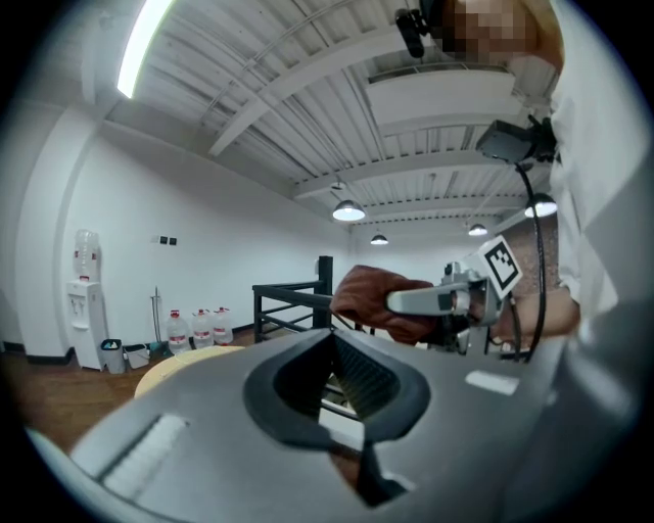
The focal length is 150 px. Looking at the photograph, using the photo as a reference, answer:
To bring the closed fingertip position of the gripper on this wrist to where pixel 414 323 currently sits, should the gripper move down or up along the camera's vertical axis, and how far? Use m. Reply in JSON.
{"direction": "down", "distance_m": 0.033}

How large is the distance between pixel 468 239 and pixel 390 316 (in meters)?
4.480

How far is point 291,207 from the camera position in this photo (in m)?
2.776

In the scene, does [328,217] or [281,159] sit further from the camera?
[328,217]

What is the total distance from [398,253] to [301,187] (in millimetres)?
2950

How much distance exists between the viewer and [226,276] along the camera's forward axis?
74.07 inches

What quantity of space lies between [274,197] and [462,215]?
4341 mm

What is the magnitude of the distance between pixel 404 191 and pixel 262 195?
2.548m

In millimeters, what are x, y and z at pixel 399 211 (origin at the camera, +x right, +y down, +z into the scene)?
(1570, -952, 3092)

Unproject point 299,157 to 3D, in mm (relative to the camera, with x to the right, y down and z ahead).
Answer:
(-388, -1422, 1994)

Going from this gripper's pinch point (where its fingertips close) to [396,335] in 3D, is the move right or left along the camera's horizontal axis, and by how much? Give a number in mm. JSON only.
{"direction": "right", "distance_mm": 84}

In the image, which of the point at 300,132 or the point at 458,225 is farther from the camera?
the point at 458,225

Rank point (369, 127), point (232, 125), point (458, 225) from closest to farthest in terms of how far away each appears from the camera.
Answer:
point (232, 125)
point (369, 127)
point (458, 225)

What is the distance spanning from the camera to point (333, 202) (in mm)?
3430

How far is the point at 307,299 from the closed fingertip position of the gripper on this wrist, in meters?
0.703

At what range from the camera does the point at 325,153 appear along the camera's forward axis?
1.897 meters

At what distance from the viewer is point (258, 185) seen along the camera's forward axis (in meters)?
2.153

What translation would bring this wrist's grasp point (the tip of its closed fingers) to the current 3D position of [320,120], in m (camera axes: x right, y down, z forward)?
(-0.076, -1.520, 1.229)

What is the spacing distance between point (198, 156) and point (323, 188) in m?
1.838

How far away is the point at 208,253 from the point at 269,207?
1173 mm

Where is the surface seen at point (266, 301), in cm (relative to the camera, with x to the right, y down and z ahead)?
(-94.4, 72.2, 225.4)

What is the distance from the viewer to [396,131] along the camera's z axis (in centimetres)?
105.8

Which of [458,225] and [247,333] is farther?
[458,225]

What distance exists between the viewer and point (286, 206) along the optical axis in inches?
105.46

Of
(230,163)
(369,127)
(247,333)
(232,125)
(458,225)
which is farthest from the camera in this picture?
(458,225)

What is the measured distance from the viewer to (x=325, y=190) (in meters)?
2.442

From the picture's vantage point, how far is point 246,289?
2129mm
